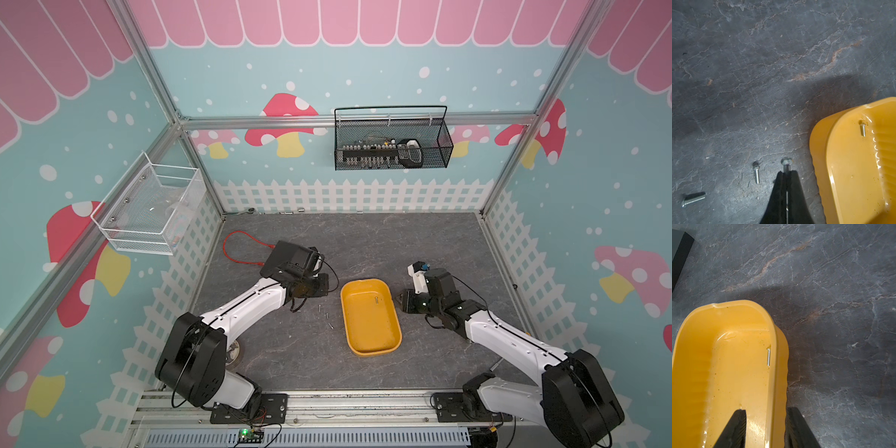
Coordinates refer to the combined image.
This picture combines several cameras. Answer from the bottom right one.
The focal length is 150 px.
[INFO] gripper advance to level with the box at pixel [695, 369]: 0.137m
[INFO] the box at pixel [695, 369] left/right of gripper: left
